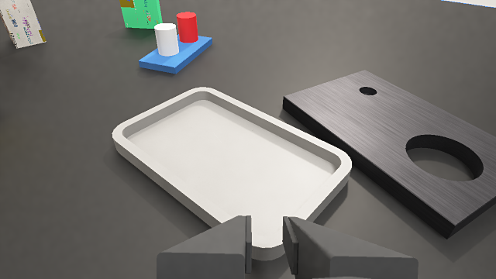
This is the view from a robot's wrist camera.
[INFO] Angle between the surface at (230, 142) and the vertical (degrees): 90
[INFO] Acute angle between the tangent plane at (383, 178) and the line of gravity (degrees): 0
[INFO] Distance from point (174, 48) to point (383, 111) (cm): 25
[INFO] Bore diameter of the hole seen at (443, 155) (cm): 5
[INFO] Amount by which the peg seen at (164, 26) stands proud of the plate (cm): 3
